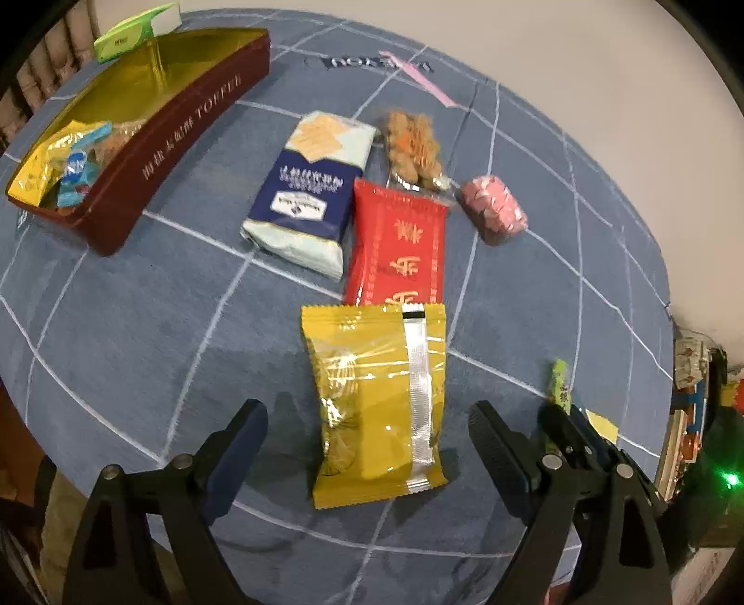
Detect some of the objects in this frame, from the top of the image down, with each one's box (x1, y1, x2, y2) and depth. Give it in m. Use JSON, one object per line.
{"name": "clear nut packet", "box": [383, 110, 451, 193], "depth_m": 0.170}
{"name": "blue white snack packet", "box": [240, 111, 376, 280], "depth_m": 0.141}
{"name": "pink wrapped candy", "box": [462, 175, 528, 243], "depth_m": 0.171}
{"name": "red snack packet", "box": [344, 178, 447, 306], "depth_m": 0.148}
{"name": "yellow snack packet", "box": [302, 304, 447, 509], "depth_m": 0.128}

